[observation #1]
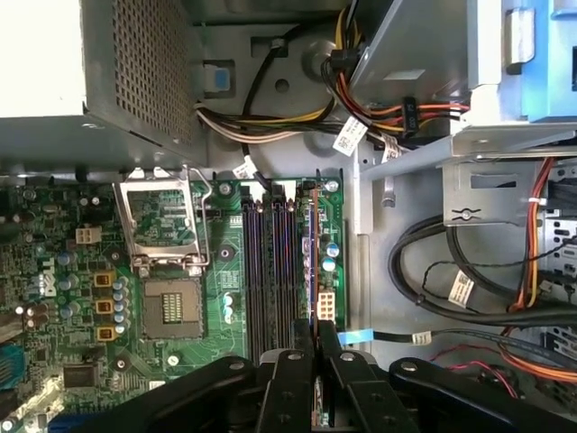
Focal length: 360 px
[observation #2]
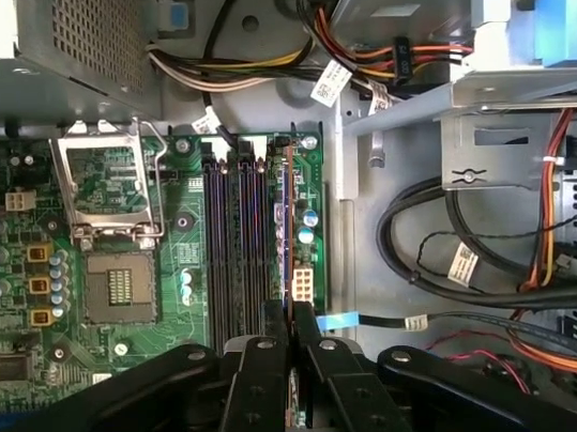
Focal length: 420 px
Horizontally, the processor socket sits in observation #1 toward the left.
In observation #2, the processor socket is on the left.
